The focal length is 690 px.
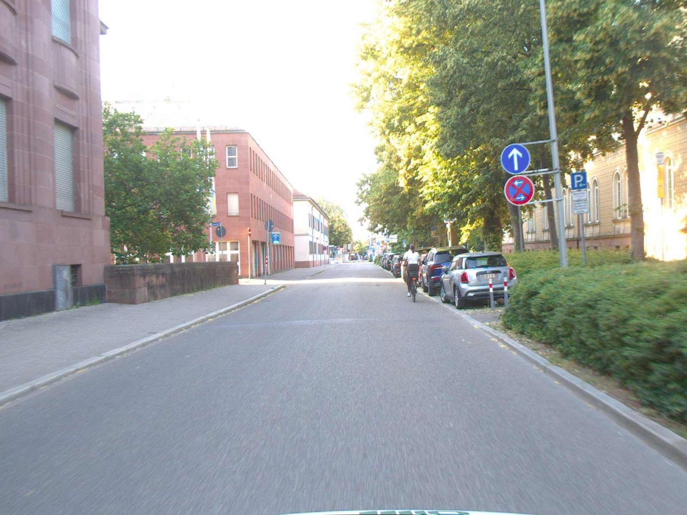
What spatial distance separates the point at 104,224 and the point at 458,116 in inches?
466

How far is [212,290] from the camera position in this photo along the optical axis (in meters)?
29.8

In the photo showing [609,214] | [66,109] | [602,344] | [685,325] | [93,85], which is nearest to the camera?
[685,325]

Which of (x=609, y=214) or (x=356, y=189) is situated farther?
(x=356, y=189)

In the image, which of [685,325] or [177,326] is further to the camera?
[177,326]

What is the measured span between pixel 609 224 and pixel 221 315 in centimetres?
3920

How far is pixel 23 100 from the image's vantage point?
648 inches

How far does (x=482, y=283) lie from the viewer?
18.1 meters

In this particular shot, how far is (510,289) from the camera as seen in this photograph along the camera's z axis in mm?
14896

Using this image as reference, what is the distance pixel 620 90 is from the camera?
53.7ft

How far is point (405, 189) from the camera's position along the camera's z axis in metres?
46.5

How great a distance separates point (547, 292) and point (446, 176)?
960 inches

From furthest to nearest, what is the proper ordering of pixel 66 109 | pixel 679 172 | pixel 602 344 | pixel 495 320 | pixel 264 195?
pixel 264 195 → pixel 679 172 → pixel 66 109 → pixel 495 320 → pixel 602 344

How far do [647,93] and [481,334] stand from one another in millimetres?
6087

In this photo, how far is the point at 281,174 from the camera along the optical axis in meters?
68.7

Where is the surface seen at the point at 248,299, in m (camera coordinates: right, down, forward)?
(-3.46, 1.46, 25.68)

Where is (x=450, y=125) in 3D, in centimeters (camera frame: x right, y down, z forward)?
(350, -414, 2264)

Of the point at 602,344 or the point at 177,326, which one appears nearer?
the point at 602,344

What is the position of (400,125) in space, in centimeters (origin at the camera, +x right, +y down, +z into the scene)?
(280, -614, 3375)

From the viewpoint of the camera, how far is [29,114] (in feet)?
54.7

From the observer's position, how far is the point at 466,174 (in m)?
34.8

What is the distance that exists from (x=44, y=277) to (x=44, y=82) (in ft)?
14.8

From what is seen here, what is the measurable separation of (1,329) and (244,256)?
32.5m
